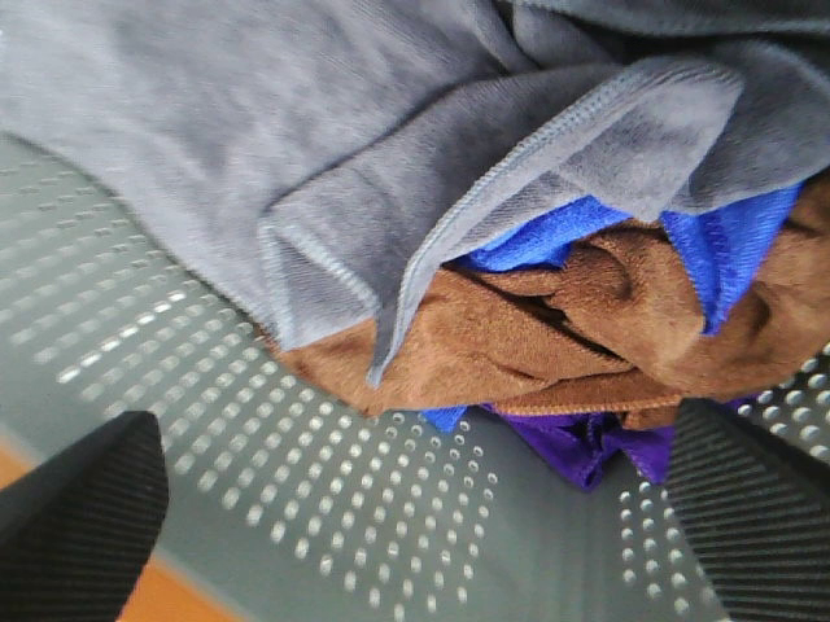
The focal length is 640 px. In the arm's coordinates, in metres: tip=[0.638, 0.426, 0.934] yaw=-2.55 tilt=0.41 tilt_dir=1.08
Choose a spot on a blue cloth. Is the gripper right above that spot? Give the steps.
Blue cloth: at (726, 248)
Spot straight below the gripper: (540, 198)
Gap right in the picture: about 0.062 m
Gap up in the picture: about -0.008 m
Picture right, in the arm's axes = (cos(yaw), sin(yaw)) = (cos(-2.55), sin(-2.55)) = (-0.830, -0.558)
Picture up, in the arm's axes = (-sin(yaw), cos(yaw)) = (0.558, -0.830)
Move = gap right * picture right + gap up * picture up = 0.062 * (-0.830, -0.558) + (-0.008) * (0.558, -0.830) = (-0.056, -0.028) m
New position = tip + move = (0.638, 0.426) + (-0.056, -0.028) = (0.582, 0.398) m
Distance to move = sqrt((-0.056)^2 + (-0.028)^2) = 0.063 m
Lined up (within 0.02 m)? 0.063 >= 0.02, so no
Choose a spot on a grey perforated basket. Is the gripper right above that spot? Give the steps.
Grey perforated basket: at (324, 518)
Spot straight below the gripper: (540, 198)
Gap right in the picture: about -0.057 m
Gap up in the picture: about -0.122 m
Picture right, in the arm's axes = (cos(yaw), sin(yaw)) = (cos(-2.55), sin(-2.55)) = (-0.830, -0.558)
Picture up, in the arm's axes = (-sin(yaw), cos(yaw)) = (0.558, -0.830)
Move = gap right * picture right + gap up * picture up = -0.057 * (-0.830, -0.558) + (-0.122) * (0.558, -0.830) = (-0.021, 0.133) m
New position = tip + move = (0.638, 0.426) + (-0.021, 0.133) = (0.617, 0.559) m
Distance to move = sqrt((-0.021)^2 + 0.133^2) = 0.135 m
Lined up (within 0.02 m)? 0.135 >= 0.02, so no
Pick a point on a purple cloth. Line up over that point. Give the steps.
Purple cloth: at (584, 447)
Spot straight below the gripper: (540, 198)
Gap right in the picture: about 0.033 m
Gap up in the picture: about -0.133 m
Picture right, in the arm's axes = (cos(yaw), sin(yaw)) = (cos(-2.55), sin(-2.55)) = (-0.830, -0.558)
Picture up, in the arm's axes = (-sin(yaw), cos(yaw)) = (0.558, -0.830)
Move = gap right * picture right + gap up * picture up = 0.033 * (-0.830, -0.558) + (-0.133) * (0.558, -0.830) = (-0.102, 0.092) m
New position = tip + move = (0.638, 0.426) + (-0.102, 0.092) = (0.536, 0.518) m
Distance to move = sqrt((-0.102)^2 + 0.092^2) = 0.137 m
Lined up before moving (within 0.02 m)? 0.137 >= 0.02, so no
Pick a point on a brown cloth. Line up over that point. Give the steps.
Brown cloth: at (519, 338)
Spot straight below the gripper: (540, 198)
Gap right in the picture: about -0.002 m
Gap up in the picture: about -0.071 m
Picture right, in the arm's axes = (cos(yaw), sin(yaw)) = (cos(-2.55), sin(-2.55)) = (-0.830, -0.558)
Picture up, in the arm's axes = (-sin(yaw), cos(yaw)) = (0.558, -0.830)
Move = gap right * picture right + gap up * picture up = -0.002 * (-0.830, -0.558) + (-0.071) * (0.558, -0.830) = (-0.038, 0.060) m
New position = tip + move = (0.638, 0.426) + (-0.038, 0.060) = (0.600, 0.486) m
Distance to move = sqrt((-0.038)^2 + 0.060^2) = 0.071 m
Lined up before moving (within 0.02 m)? 0.071 >= 0.02, so no
